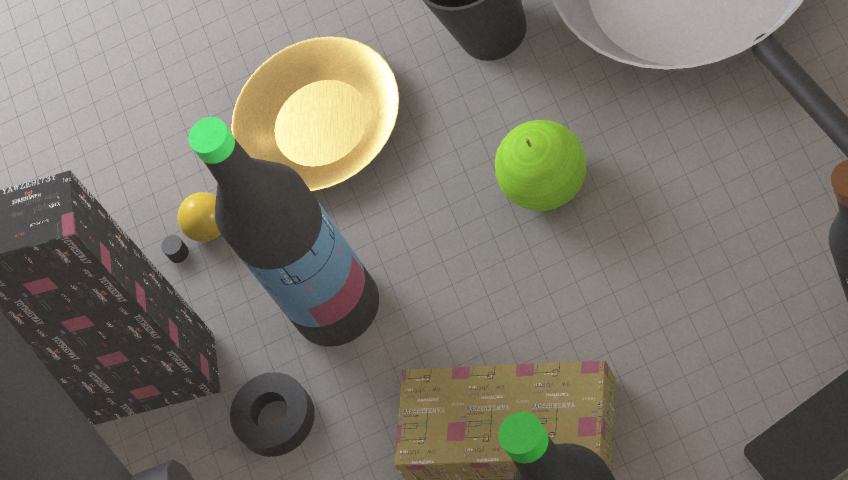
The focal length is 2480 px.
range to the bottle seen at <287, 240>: 1.90 meters
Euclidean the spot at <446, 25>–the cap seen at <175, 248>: 0.30 meters
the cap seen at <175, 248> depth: 2.13 meters
